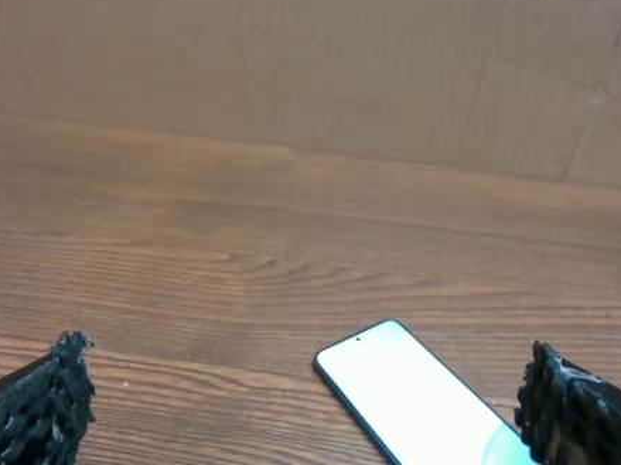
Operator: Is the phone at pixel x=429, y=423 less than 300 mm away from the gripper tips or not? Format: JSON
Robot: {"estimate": true}
